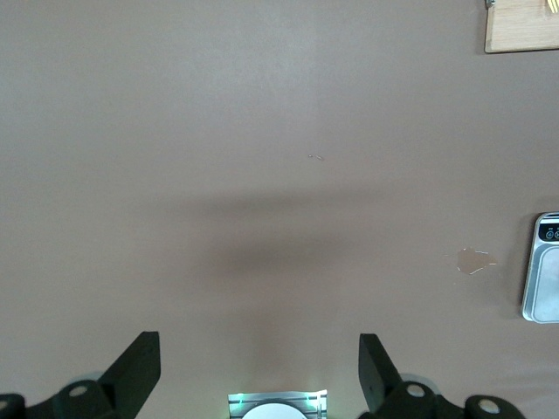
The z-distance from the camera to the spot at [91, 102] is 51.4 cm.
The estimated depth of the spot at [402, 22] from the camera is 49.0 cm.
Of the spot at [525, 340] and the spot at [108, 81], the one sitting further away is the spot at [525, 340].
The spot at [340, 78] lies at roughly 51.0 cm from the camera.
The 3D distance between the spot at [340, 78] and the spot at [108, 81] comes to 35.0 cm.
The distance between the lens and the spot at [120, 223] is 56.6 cm.
